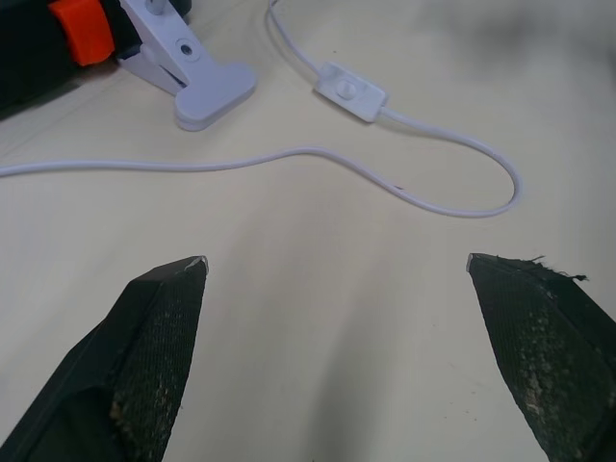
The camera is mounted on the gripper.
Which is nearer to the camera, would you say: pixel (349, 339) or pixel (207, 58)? Pixel (349, 339).
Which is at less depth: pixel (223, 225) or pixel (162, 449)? Pixel (162, 449).
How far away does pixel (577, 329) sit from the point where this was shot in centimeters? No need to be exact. 6cm.
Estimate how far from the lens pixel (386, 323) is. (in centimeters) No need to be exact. 19cm.
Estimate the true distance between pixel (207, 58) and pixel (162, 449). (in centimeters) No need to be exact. 25cm.
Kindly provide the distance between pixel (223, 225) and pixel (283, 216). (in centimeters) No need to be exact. 3cm.
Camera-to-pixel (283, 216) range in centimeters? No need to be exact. 22cm.
